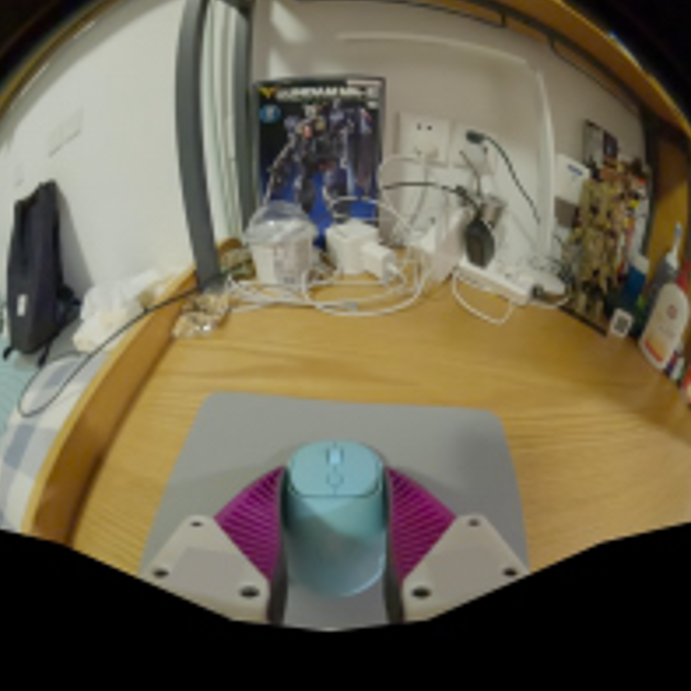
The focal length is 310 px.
Answer this for the image: the boxed model kit at (320, 145) closer to the camera than the wooden desk at (464, 384)?
=> no
Answer this for the image: the spot at pixel (317, 92) closer to the camera than the spot at pixel (580, 299)?
=> yes
Answer this for the image: the spot at pixel (222, 233) closer to the camera than the spot at pixel (324, 366)?
=> no
Answer this for the image: the spot at pixel (191, 184) closer to the camera than the spot at pixel (429, 555)?
=> no
How far away does the spot at pixel (145, 520) sit from the point where this was shot, in cm?
=> 16.0 cm
